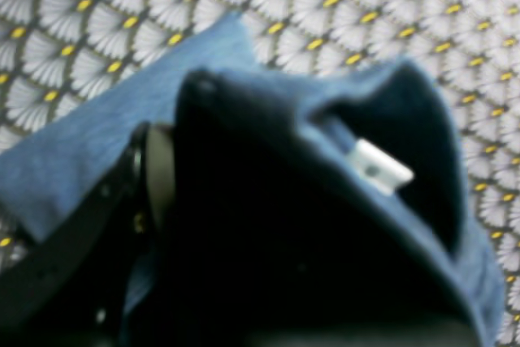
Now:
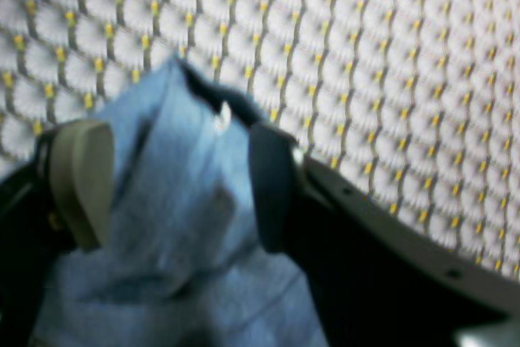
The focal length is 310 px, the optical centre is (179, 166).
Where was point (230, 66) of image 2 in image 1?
[291, 38]
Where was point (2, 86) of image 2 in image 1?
[11, 46]
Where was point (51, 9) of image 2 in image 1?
out of view
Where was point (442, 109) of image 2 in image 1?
out of view
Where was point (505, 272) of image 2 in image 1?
out of view
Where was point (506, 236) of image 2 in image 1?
out of view
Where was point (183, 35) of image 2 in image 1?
out of view
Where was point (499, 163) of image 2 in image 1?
out of view
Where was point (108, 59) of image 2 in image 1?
[142, 17]
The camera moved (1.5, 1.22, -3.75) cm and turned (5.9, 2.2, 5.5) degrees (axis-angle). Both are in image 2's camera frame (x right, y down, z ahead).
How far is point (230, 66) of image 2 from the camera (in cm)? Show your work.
In image 1: (291, 38)
Lens distortion: small
With the camera's turn undone = (291, 38) rotated by (-5.9, -2.2, -5.5) degrees = (263, 66)
Shift in x = 263 - 230 = 33 px
Pixels from centre = 263 - 179 = 84 px
Depth = (focal length * move right - pixels from centre * move ahead) / shift = (310 * 1.5 - 84 * (-3.75)) / 33 = (465 - (-315)) / 33 = 780 / 33 = 23.6 cm
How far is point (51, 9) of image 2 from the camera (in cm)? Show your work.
In image 1: out of view, so can't triangulate
Estimated depth ≈ 22.0 cm
